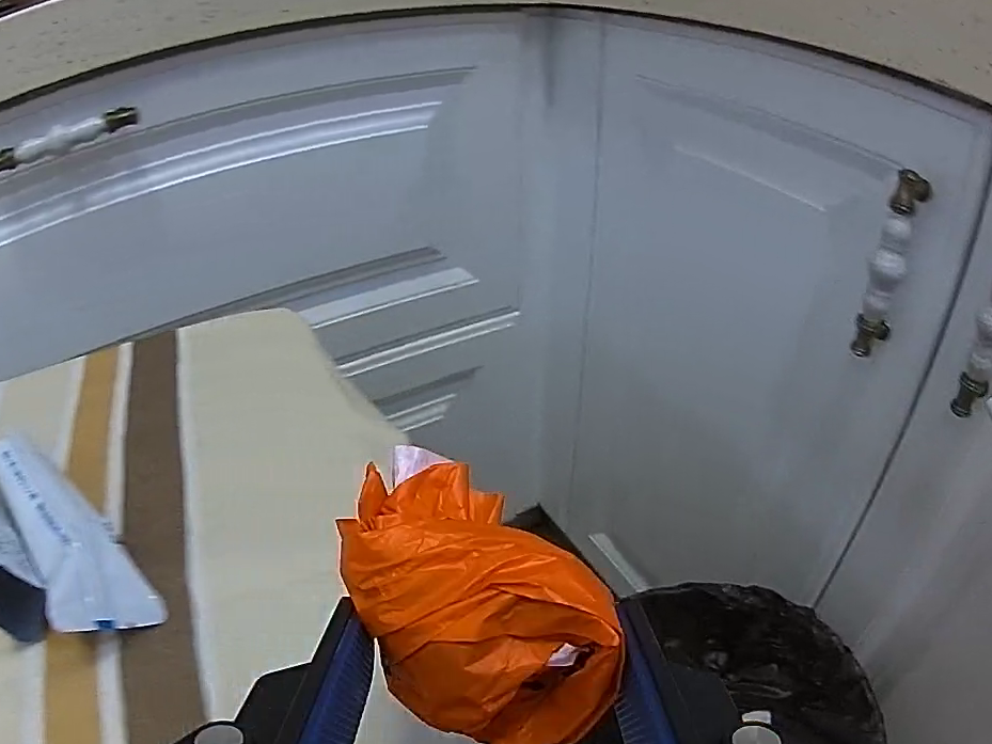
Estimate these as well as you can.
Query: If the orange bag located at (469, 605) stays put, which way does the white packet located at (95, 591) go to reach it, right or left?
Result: right
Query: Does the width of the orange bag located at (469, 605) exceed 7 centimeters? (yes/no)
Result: no
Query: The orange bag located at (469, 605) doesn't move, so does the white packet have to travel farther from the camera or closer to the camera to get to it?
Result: closer
